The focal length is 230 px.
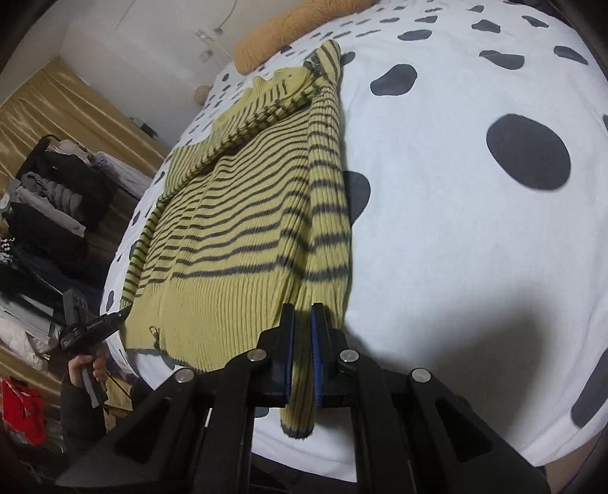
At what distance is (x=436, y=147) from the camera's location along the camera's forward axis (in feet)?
0.41

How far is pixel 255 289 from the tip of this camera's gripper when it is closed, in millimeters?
33

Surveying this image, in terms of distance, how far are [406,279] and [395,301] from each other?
0.039 feet

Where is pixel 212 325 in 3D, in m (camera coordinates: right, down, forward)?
(-0.062, 0.052, 0.151)

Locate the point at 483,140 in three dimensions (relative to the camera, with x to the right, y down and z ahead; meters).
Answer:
(0.115, -0.070, 0.102)

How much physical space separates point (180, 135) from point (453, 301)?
8.353 feet

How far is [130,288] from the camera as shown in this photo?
360mm

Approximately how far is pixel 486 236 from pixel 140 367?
1.389 feet

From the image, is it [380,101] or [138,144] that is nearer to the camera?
[380,101]

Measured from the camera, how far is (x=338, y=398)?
0.213 ft

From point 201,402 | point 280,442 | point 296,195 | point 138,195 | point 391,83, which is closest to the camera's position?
point 201,402

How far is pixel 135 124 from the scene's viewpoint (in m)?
1.56

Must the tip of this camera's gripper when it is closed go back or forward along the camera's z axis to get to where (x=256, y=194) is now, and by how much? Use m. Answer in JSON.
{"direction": "forward", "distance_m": 0.082}

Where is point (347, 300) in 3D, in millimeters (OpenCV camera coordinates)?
(25, 26, 122)

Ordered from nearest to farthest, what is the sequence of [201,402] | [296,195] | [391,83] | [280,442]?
1. [201,402]
2. [280,442]
3. [296,195]
4. [391,83]

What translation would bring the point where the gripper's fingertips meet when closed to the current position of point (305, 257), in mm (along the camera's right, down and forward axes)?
(1, -33, 8)

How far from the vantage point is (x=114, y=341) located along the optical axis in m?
0.33

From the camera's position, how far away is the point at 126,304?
347 millimetres

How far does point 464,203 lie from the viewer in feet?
0.32

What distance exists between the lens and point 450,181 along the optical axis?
10.9cm

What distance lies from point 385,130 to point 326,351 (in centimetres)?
16.9

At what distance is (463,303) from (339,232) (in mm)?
77

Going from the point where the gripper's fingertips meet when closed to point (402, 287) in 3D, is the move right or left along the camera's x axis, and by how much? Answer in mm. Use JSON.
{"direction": "right", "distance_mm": 48}

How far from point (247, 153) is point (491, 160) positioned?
28.1 centimetres

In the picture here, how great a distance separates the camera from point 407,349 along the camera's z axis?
0.09 meters

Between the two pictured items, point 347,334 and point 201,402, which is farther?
point 347,334
